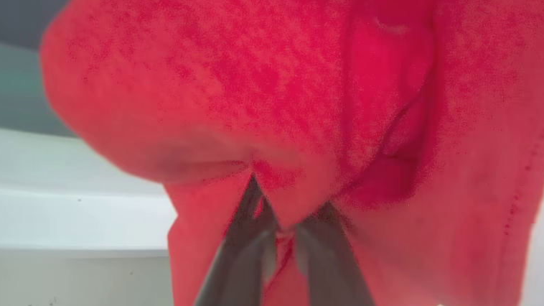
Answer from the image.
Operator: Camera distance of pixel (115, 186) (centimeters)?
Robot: 14.9 centimeters.
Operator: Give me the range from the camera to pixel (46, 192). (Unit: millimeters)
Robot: 145 millimeters.
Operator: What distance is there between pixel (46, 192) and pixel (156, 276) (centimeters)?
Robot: 28.0 centimeters.
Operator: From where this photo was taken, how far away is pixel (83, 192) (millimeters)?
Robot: 150 millimeters.
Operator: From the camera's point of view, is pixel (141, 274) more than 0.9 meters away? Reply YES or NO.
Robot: NO.
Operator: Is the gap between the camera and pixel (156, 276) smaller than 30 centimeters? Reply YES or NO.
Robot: NO.
